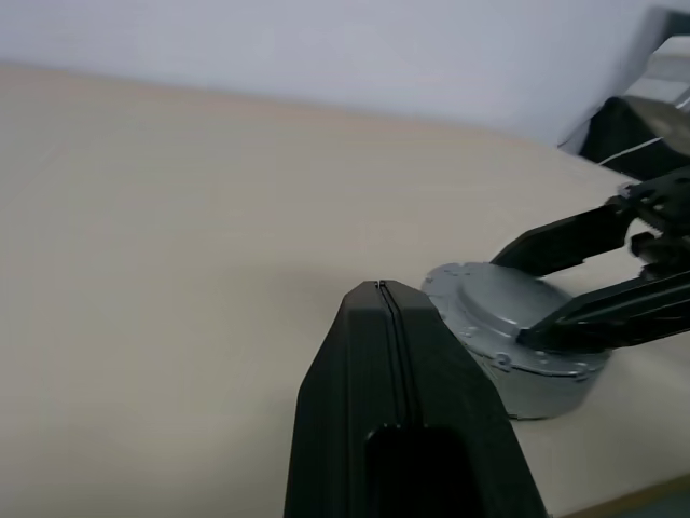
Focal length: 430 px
From where the camera sits, does the spot at pixel (431, 321) lie nearer than the spot at pixel (548, 315)? (yes/no)
Answer: Yes
Can you tell me whether the spot at pixel (439, 327) or the spot at pixel (596, 350) is closer to the camera?
Answer: The spot at pixel (439, 327)
Is the spot at pixel (404, 372) or the spot at pixel (507, 255) the nearer one?
Answer: The spot at pixel (404, 372)
Estimate how far from the lens the spot at pixel (386, 317) is.
Answer: About 7.4 cm
